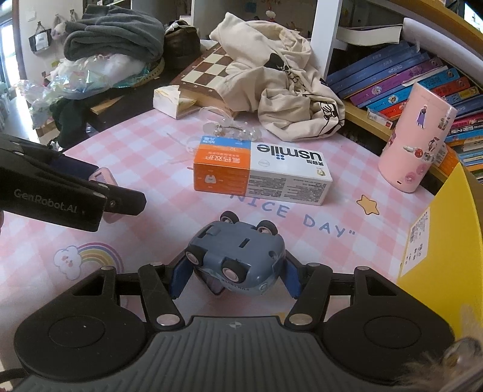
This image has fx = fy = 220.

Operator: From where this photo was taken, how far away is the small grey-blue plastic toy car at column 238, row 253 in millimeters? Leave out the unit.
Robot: 110
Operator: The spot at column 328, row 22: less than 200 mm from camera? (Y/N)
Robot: N
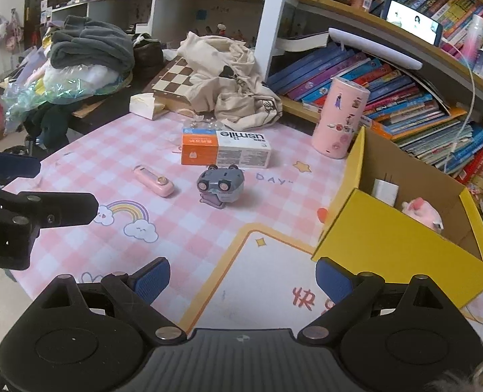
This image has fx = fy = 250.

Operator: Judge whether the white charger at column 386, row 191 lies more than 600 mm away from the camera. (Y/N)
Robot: N
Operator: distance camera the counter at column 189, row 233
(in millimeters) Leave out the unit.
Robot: 297
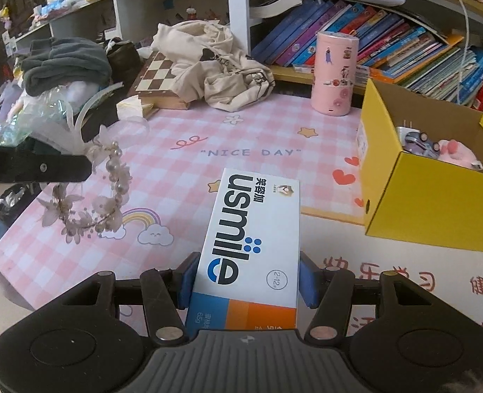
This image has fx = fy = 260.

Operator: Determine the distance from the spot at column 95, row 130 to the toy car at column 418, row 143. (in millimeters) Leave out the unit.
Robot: 591
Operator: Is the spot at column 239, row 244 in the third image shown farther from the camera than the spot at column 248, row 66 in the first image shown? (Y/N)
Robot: N
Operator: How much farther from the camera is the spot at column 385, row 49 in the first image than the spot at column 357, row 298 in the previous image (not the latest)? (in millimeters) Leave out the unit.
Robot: 218
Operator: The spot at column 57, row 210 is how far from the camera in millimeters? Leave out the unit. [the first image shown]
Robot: 72
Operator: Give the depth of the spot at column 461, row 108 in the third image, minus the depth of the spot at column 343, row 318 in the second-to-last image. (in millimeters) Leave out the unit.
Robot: 238
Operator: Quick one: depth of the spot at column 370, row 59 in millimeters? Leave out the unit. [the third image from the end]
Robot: 326
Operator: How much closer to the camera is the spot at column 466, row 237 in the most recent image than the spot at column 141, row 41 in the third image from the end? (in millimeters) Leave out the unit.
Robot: 101
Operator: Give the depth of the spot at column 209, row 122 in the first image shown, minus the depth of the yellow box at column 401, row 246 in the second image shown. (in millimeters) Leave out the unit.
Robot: 136
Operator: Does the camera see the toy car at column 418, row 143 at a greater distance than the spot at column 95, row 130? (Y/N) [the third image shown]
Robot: N
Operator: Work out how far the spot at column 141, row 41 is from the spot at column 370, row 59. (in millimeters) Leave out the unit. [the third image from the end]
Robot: 454
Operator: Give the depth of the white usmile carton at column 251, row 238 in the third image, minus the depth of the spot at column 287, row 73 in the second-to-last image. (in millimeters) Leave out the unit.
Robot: -471
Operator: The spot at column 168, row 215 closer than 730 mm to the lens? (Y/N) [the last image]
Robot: Y
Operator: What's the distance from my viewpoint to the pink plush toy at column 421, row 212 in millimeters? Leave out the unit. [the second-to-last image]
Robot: 302
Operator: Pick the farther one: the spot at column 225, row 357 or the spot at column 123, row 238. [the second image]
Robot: spot at column 123, row 238
